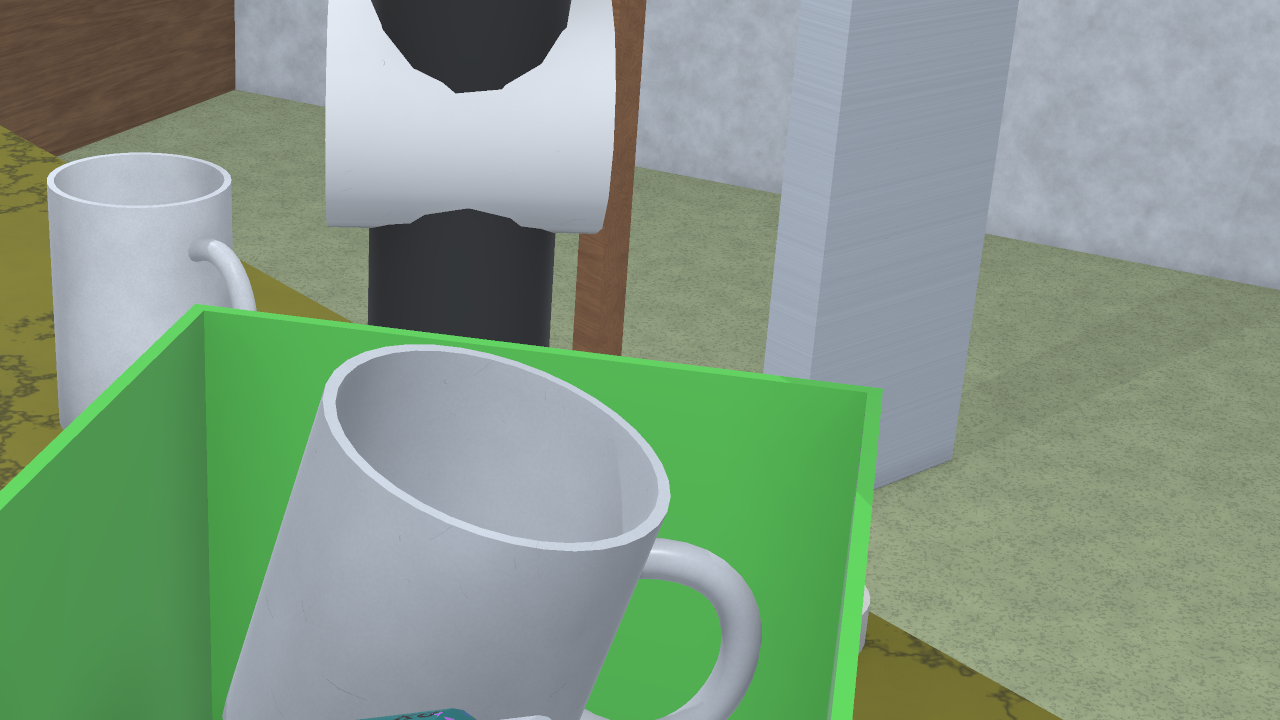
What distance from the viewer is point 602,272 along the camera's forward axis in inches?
100.88

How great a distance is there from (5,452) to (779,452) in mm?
431

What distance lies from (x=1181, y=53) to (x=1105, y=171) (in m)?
0.284

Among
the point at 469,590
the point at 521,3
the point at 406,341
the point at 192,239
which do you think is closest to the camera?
the point at 469,590

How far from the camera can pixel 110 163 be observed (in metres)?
0.867

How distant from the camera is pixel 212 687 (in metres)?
0.606

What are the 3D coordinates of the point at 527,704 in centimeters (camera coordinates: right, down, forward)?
(-2.6, 7.9, 44.3)

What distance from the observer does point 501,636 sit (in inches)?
16.84

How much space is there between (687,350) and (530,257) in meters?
2.665

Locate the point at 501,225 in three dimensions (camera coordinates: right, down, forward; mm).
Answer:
(-50, -49, 698)

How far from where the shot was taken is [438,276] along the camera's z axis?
2.302ft

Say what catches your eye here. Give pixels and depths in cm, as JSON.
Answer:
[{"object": "mug", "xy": [456, 589], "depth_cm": 42.0}]

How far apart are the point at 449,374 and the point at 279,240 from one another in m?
3.333

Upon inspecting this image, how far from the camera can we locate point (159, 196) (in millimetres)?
880

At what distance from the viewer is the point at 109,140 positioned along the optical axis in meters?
4.261

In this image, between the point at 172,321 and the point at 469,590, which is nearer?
the point at 469,590

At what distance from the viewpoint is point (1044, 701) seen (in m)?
2.402

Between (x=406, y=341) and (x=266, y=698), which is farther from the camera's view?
(x=406, y=341)
